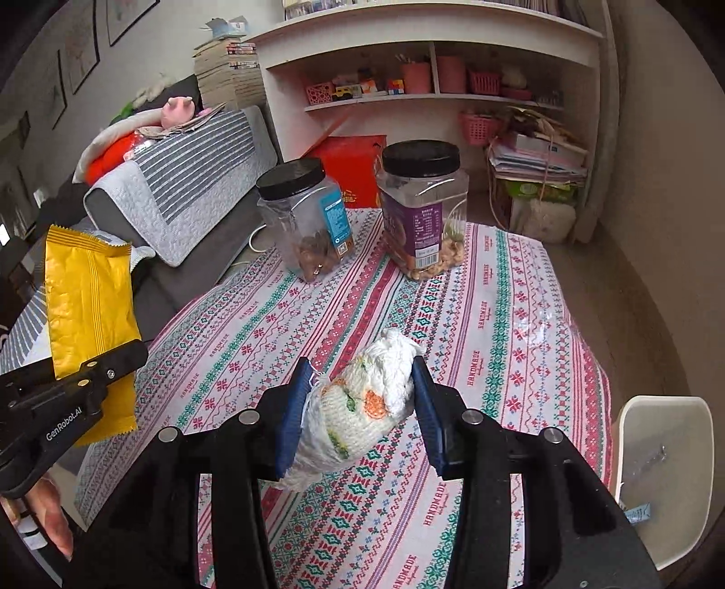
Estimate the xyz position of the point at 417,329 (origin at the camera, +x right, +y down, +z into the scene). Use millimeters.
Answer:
(63, 38, 317)

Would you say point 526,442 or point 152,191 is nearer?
point 526,442

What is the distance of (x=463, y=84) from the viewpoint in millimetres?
722

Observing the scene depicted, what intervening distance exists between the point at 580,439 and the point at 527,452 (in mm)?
223

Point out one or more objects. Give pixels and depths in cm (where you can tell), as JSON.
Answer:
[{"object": "patterned cloth", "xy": [476, 317], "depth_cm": 30.9}, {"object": "white bin", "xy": [666, 476]}]

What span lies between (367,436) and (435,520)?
161 millimetres

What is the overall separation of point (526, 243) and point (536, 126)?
1.660ft

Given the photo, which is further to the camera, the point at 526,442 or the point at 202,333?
the point at 202,333

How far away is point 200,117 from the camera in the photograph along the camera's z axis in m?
0.615

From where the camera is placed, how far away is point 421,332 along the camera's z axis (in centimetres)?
31.4

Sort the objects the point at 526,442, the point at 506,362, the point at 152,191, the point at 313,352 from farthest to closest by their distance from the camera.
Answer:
the point at 152,191
the point at 313,352
the point at 506,362
the point at 526,442

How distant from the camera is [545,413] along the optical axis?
0.211 meters

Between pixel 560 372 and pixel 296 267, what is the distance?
0.375m

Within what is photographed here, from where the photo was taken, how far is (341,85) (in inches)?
31.39

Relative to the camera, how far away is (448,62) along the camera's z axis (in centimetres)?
66.2

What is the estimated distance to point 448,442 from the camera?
6.8 cm

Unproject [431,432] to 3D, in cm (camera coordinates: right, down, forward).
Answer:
(2.1, 4.2, 7.7)

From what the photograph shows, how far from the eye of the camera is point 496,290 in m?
0.327
